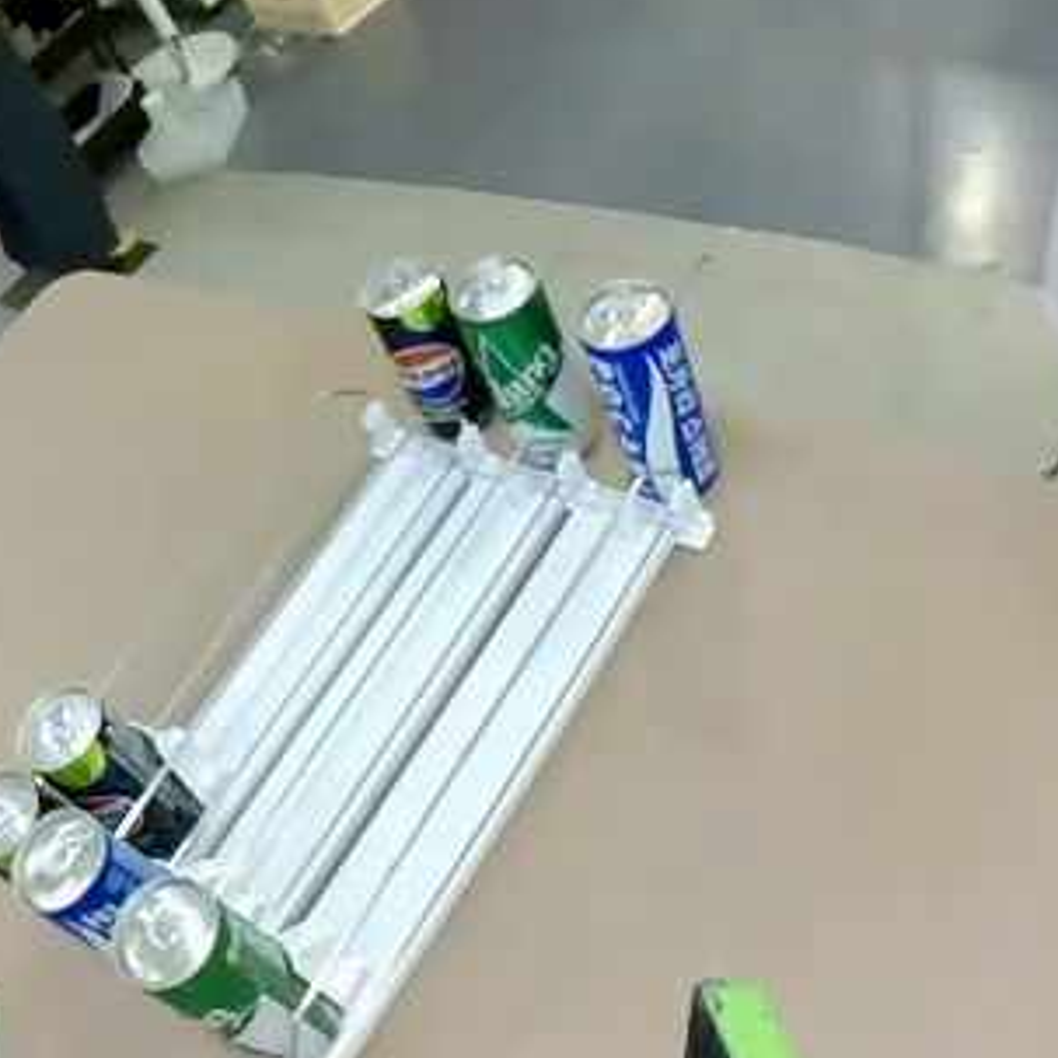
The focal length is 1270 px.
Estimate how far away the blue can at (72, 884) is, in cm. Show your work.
Real span: about 4.8 cm
Opposite edges: (50, 917), (110, 831)
Span in pixels = sqrt((110 - 50)^2 + (917 - 831)^2) = 105 px
Distance = focal length * real span / span in pixels = 1270 * 4.8 / 105 = 58.1 cm
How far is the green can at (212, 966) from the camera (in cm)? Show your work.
Real span: about 4.9 cm
Opposite edges: (183, 1014), (242, 919)
Span in pixels = sqrt((242 - 183)^2 + (1014 - 919)^2) = 112 px
Distance = focal length * real span / span in pixels = 1270 * 4.9 / 112 = 55.6 cm
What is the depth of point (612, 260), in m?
2.151
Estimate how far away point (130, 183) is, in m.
2.993
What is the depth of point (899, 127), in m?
2.067
